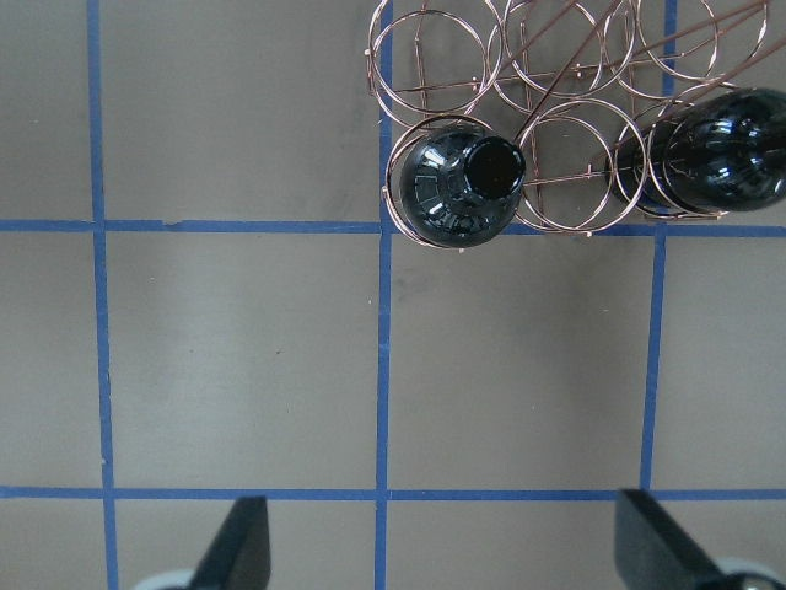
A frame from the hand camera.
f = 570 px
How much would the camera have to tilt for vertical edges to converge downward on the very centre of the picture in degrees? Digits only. 6
